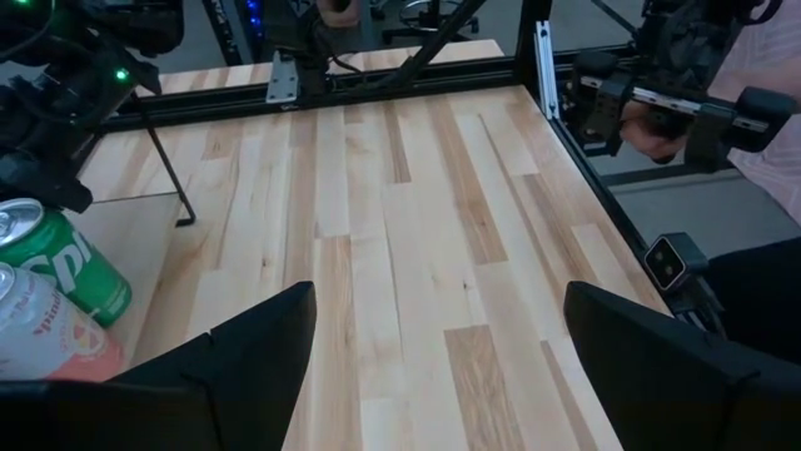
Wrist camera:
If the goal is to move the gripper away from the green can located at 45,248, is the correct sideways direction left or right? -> right
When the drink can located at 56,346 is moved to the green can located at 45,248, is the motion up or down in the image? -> up
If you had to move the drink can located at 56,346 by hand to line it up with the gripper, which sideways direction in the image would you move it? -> right
